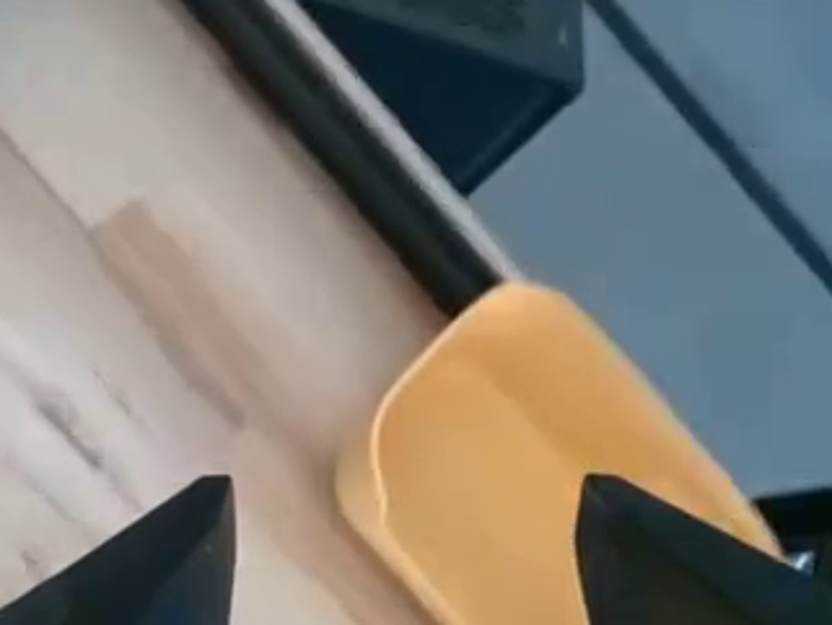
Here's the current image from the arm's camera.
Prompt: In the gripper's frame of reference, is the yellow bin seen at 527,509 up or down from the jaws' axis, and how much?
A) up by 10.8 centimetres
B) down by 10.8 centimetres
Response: B

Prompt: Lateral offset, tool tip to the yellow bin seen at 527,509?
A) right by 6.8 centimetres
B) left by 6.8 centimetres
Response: A

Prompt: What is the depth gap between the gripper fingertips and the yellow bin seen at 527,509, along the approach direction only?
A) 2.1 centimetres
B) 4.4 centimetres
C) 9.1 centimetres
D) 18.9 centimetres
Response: D

